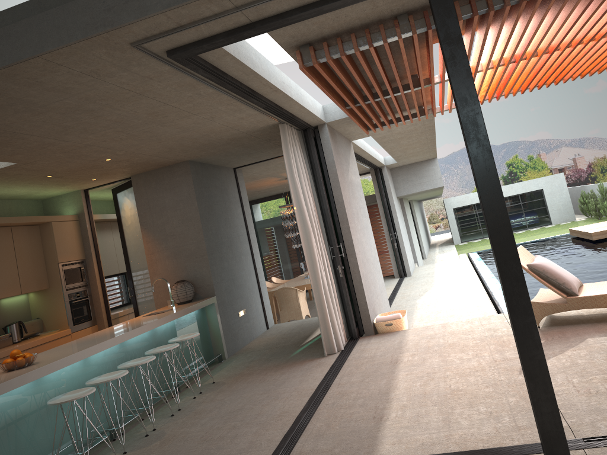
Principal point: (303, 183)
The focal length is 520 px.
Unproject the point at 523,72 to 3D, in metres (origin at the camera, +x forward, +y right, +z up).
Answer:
(6.35, 2.67, 1.35)

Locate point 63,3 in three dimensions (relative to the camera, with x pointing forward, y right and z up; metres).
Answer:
(3.60, -1.65, 1.24)

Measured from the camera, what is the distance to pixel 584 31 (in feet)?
16.2

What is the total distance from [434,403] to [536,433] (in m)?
0.99

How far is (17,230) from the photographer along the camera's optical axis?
24.1 ft

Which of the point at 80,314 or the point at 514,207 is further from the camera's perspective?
the point at 514,207

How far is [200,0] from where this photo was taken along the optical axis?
306cm

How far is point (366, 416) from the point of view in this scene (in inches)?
164

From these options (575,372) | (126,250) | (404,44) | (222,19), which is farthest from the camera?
(126,250)

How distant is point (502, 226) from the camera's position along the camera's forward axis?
2925 millimetres

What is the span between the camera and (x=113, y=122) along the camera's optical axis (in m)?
5.08

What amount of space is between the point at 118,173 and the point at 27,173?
4.62 ft

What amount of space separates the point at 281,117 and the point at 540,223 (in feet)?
91.5

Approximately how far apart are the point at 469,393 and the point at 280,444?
5.06ft

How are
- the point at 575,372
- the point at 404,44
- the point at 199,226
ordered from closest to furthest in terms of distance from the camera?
the point at 575,372 < the point at 404,44 < the point at 199,226

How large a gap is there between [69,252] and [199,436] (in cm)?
446

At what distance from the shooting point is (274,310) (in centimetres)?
1122

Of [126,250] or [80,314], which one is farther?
[126,250]

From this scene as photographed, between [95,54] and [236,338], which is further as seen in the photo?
[236,338]

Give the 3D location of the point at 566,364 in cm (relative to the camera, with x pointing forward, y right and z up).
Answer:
(434, 218, -150)

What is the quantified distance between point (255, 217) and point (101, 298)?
9091mm

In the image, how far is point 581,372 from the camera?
161 inches

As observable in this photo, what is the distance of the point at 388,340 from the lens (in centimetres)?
653
